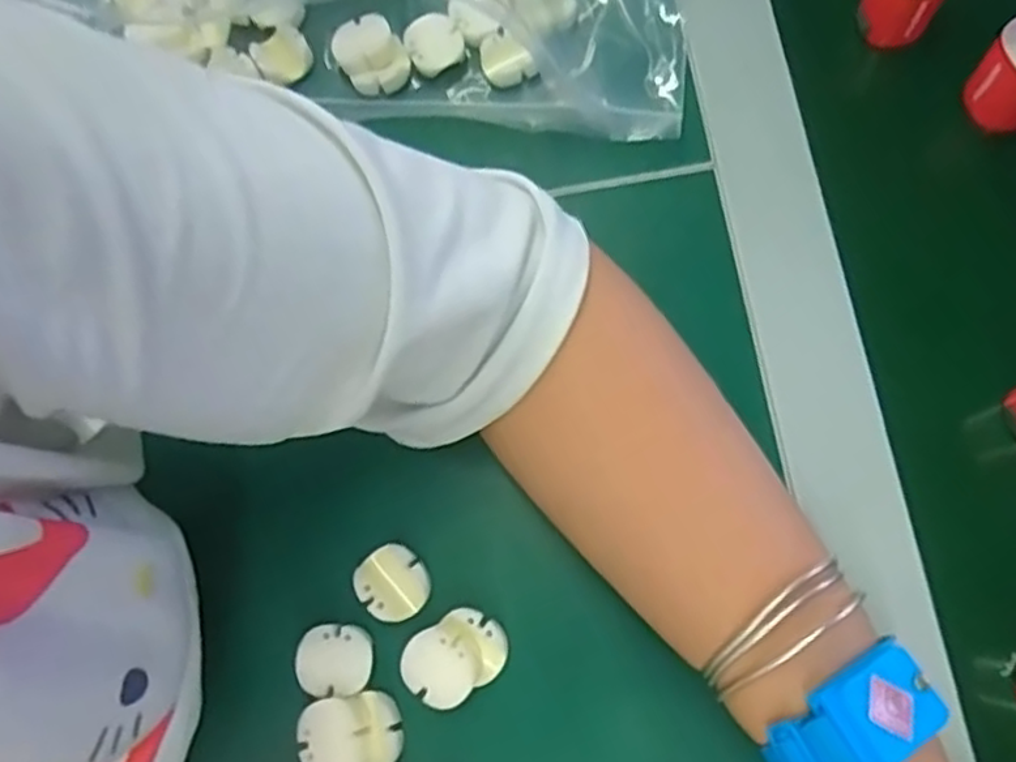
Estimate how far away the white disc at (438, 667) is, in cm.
29.5
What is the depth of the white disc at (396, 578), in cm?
30.5
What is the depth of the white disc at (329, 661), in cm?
29.7
